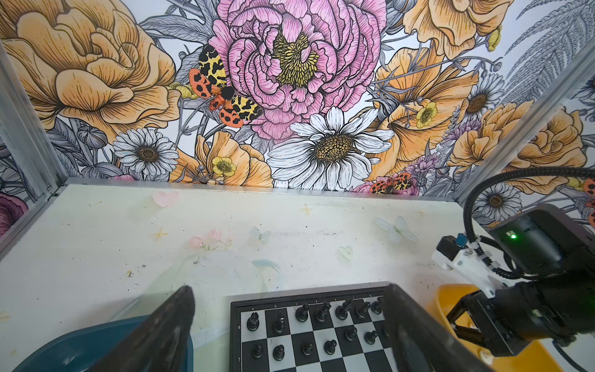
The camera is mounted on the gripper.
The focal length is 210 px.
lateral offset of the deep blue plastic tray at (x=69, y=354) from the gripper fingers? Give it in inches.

9.5in left

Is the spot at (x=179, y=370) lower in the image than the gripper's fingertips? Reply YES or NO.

YES

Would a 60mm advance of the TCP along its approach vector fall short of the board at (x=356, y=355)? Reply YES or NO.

YES

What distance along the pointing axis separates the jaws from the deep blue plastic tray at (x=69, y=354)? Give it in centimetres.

Approx. 6.7cm

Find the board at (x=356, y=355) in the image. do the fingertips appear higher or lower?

Higher

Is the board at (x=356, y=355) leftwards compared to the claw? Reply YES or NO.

NO

